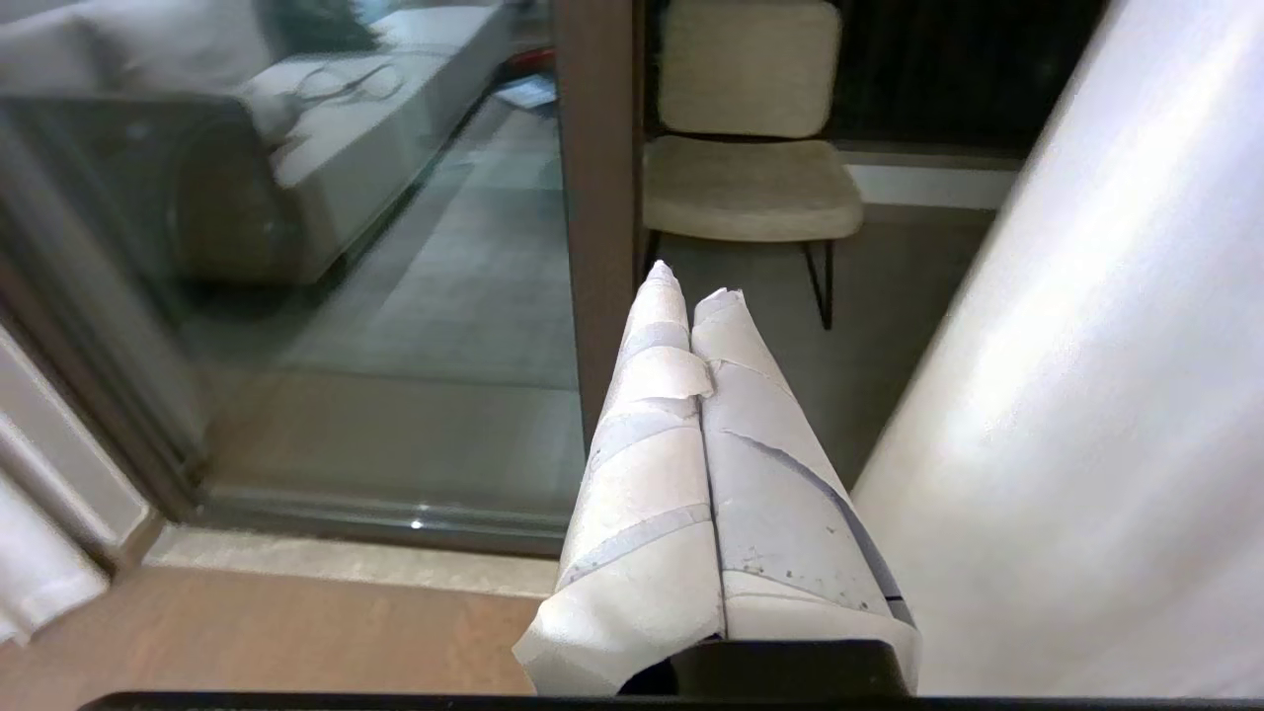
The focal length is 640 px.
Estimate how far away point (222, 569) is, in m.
1.332
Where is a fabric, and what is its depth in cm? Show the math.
Position in the image: (748, 60)
Opposite edges: (661, 65), (834, 69)
Size in pixels = √((834 − 661)² + (69 − 65)²) = 173 px
True size ≈ 52.5 cm
Distance = focal length × true size ÷ size in pixels = 640 × 52.5 ÷ 173 = 194.2 cm
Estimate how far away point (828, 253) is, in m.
2.024
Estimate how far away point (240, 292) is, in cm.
97.6
